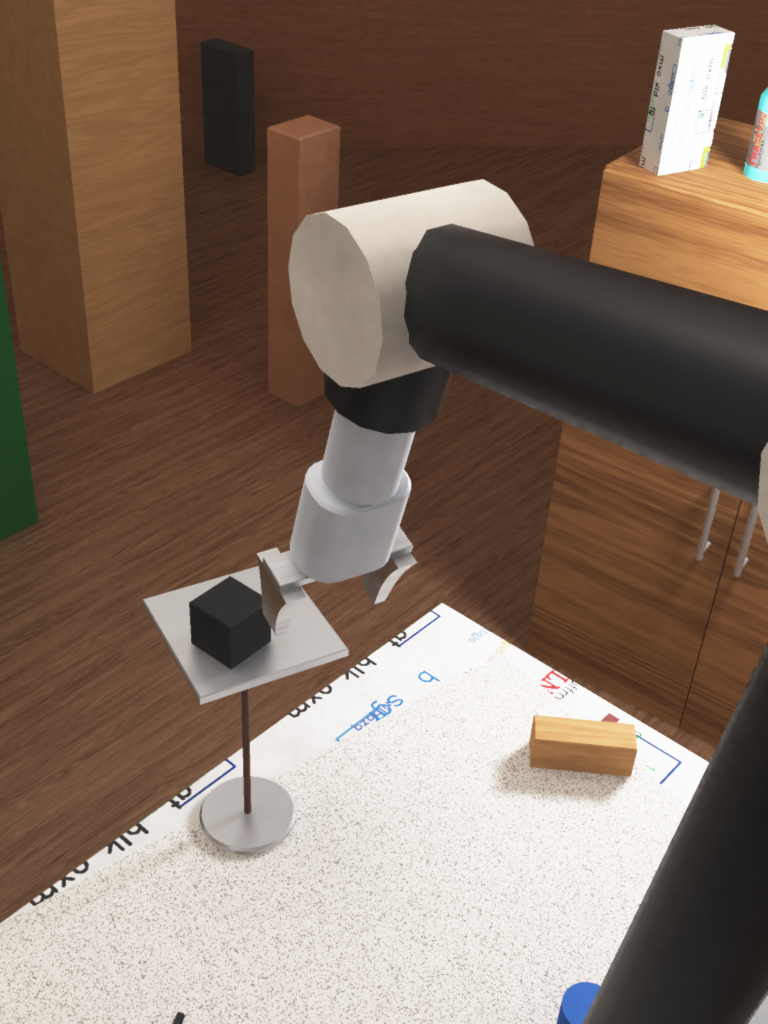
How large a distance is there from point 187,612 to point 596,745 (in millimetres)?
409

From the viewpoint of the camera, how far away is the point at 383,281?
20.74 inches

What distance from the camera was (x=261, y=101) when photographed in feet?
13.235

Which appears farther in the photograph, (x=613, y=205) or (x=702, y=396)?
(x=613, y=205)

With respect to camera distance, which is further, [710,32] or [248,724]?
[710,32]

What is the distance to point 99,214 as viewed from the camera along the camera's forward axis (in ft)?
8.480

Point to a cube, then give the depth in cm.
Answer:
(229,622), 88.6 cm

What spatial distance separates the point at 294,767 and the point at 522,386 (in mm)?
726

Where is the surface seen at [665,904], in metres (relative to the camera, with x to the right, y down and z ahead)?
(0.114, 0.159, 0.496)

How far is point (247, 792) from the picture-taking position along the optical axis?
106.0 cm

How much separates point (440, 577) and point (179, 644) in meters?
1.424

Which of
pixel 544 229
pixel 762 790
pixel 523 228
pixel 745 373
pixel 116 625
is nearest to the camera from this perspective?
pixel 745 373

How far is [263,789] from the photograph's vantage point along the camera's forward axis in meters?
1.100

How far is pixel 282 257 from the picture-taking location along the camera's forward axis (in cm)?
260.5

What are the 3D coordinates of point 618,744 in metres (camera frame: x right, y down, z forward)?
(0.215, 0.213, 1.125)

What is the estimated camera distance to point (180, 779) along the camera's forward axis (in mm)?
1895

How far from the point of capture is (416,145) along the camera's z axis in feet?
13.787

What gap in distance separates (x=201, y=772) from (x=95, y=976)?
96.0 centimetres
